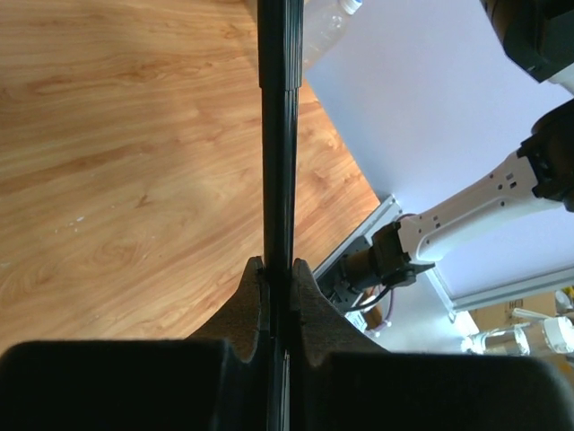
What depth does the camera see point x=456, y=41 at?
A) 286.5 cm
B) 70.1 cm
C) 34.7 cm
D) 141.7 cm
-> B
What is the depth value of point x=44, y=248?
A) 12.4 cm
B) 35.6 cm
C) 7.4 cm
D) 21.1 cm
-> B
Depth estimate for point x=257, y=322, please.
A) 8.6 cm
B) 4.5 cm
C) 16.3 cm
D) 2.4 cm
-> A
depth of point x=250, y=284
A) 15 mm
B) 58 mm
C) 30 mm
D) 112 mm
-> D
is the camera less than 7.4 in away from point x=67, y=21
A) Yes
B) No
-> B
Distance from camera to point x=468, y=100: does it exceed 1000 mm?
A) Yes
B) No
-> B
